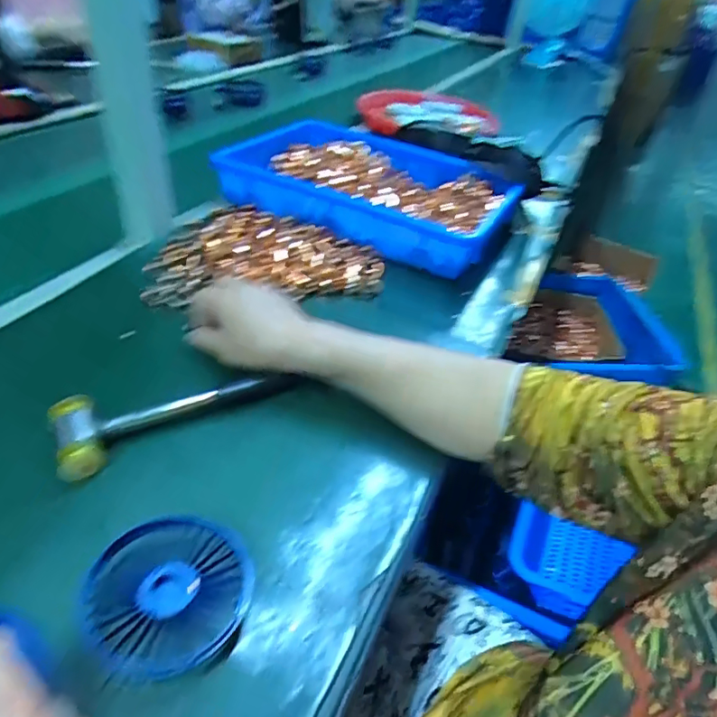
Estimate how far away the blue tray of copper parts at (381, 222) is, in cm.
69.9
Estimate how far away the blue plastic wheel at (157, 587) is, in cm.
29.0
